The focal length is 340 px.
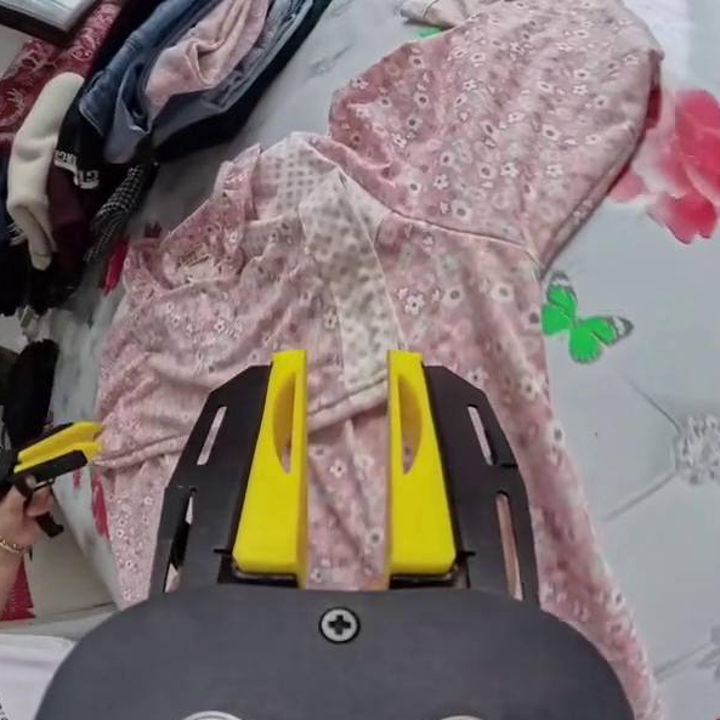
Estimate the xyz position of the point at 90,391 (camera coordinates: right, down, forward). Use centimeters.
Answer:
(-45.5, 5.4, 46.4)

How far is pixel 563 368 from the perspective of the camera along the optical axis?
6.19 inches

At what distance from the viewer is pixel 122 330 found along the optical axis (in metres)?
0.37

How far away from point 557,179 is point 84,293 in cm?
83.6

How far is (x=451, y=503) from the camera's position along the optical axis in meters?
0.07

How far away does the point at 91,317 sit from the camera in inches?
20.77

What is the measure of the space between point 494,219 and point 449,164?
55mm

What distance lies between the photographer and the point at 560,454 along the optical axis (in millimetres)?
142

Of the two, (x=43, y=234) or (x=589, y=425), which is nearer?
(x=589, y=425)

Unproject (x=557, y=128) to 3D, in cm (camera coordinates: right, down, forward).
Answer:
(13.3, -14.9, 17.4)

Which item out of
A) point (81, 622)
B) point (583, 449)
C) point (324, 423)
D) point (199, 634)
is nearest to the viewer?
point (199, 634)

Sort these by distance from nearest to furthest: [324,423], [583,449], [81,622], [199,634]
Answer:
1. [199,634]
2. [583,449]
3. [324,423]
4. [81,622]

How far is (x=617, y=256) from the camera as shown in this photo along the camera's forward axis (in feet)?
0.49

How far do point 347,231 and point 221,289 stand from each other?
13.4cm

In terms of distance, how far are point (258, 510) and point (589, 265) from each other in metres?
0.19

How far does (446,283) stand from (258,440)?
141mm

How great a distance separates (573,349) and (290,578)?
0.538ft

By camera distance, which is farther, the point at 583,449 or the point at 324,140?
the point at 324,140

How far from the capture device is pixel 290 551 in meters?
0.06

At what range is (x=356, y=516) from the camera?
7.23 inches

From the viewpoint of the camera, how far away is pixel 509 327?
0.523ft

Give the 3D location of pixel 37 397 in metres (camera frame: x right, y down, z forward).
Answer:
(-0.805, 0.096, 0.610)

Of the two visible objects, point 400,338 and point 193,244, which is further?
point 193,244
